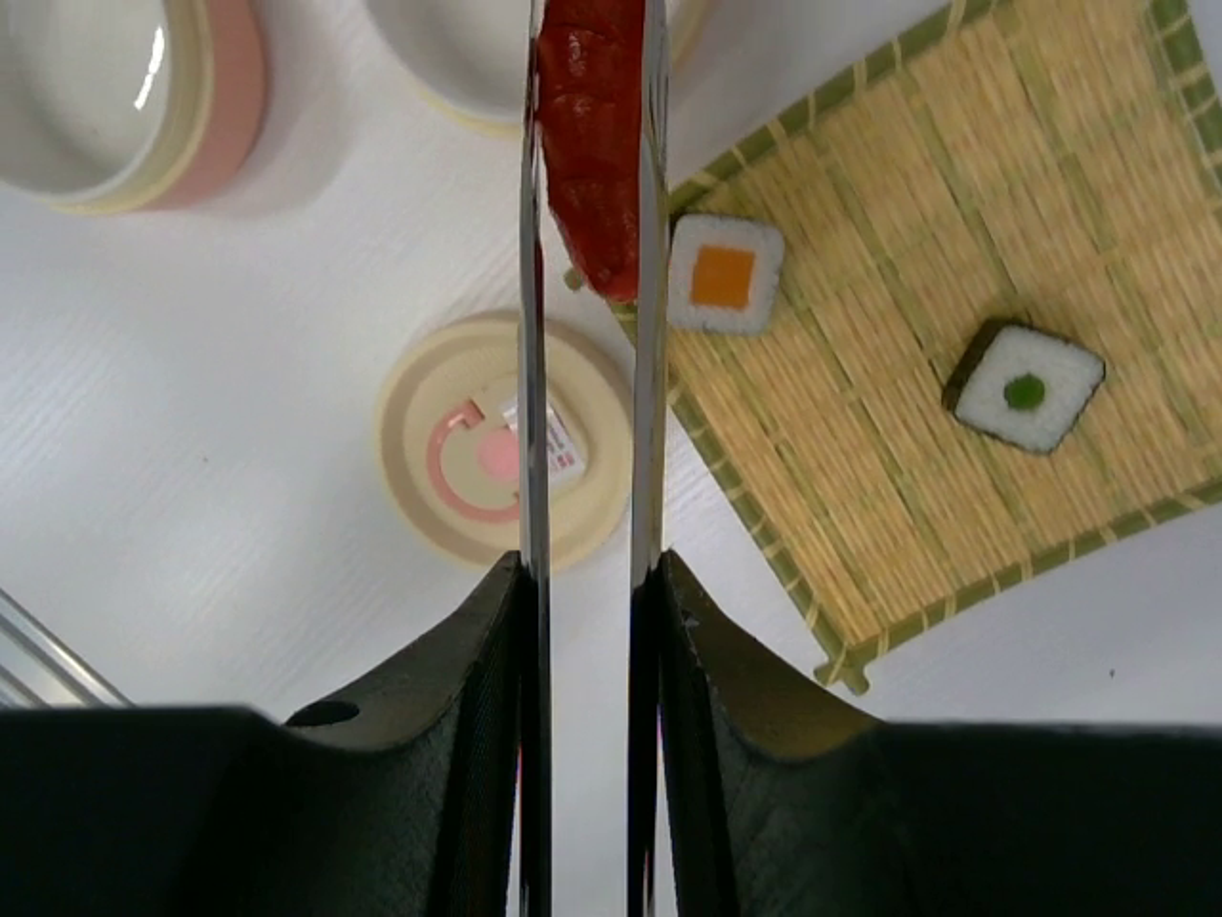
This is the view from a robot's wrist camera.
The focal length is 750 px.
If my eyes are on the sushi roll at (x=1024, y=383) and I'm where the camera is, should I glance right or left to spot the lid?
left
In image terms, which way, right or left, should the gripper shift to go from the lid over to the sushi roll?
right
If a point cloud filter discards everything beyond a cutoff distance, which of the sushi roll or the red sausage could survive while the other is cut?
the red sausage
